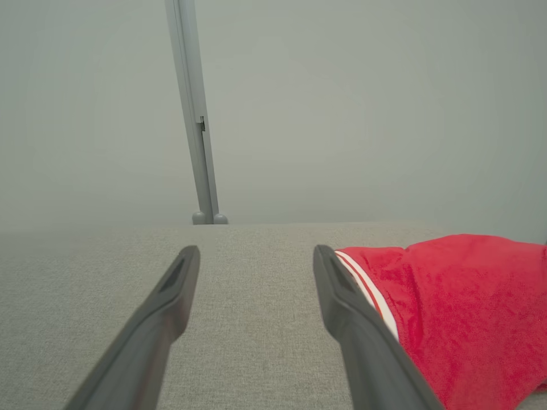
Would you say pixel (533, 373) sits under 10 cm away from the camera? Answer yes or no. no
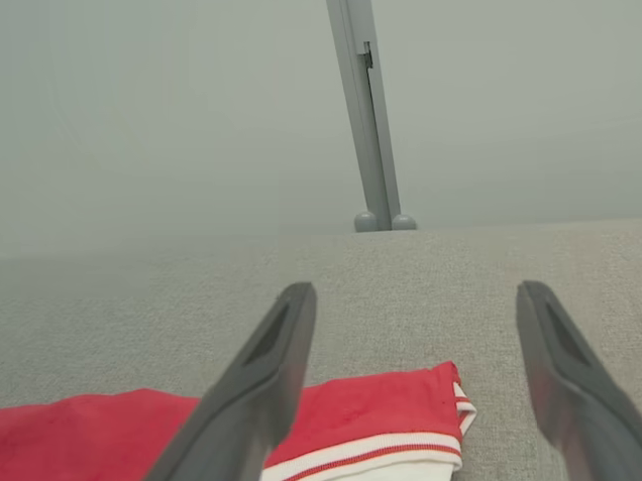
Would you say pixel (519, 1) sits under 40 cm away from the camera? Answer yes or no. no
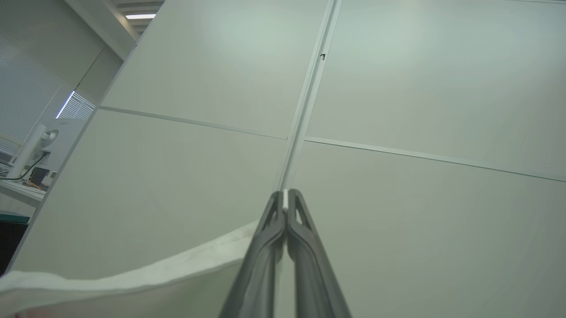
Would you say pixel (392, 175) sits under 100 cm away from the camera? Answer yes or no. yes
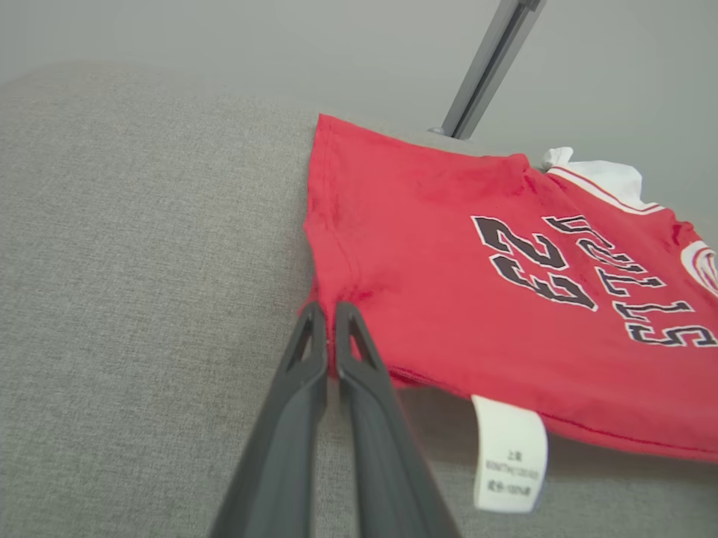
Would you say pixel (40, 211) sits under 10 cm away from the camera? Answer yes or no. no
